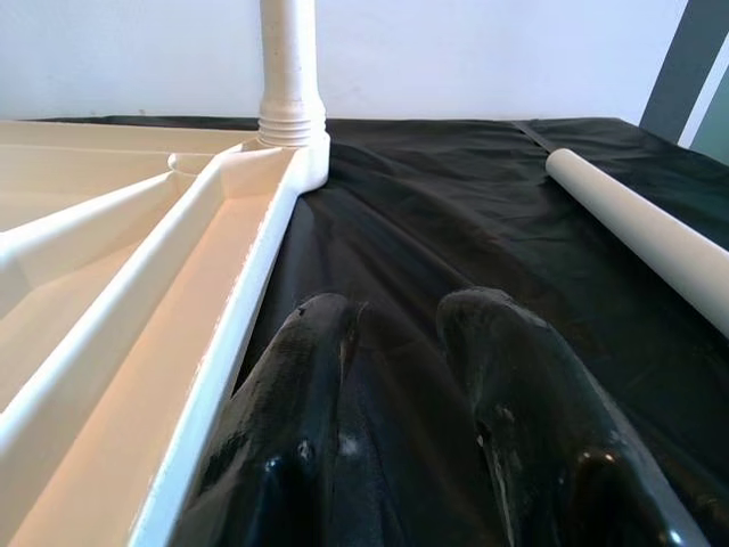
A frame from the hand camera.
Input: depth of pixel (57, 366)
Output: Pixel (57, 366) sits about 125 millimeters away.
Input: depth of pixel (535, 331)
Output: Pixel (535, 331) sits about 73 millimeters away.
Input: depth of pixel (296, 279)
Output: Pixel (296, 279) sits about 216 millimeters away.
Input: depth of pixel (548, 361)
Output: Pixel (548, 361) sits about 66 millimeters away.
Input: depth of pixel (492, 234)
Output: Pixel (492, 234) sits about 278 millimeters away.
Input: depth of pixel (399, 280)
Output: Pixel (399, 280) sits about 224 millimeters away.
